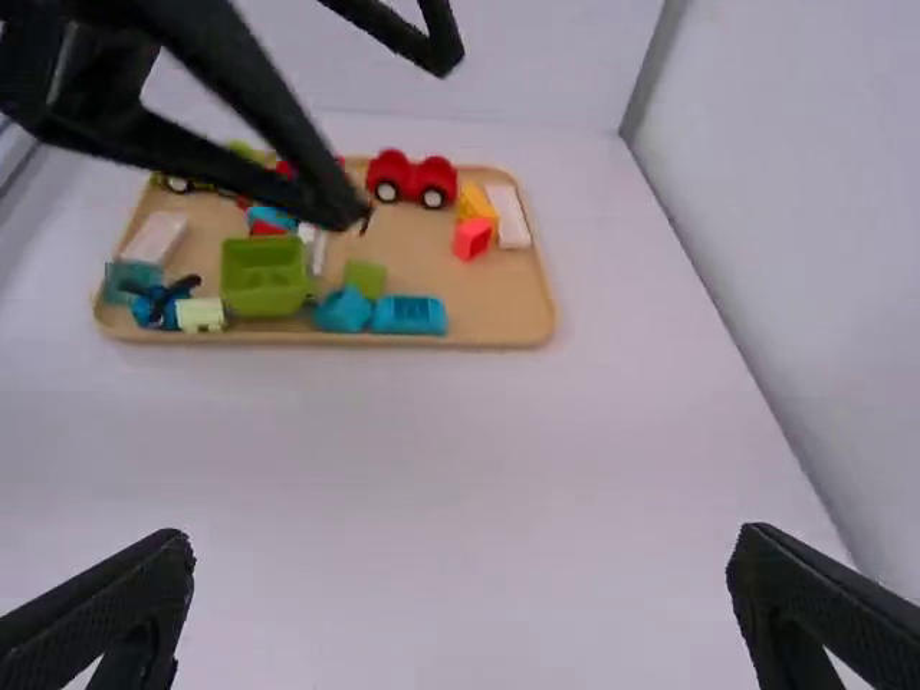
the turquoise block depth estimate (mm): 463
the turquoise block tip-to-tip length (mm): 60
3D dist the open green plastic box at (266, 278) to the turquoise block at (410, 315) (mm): 125
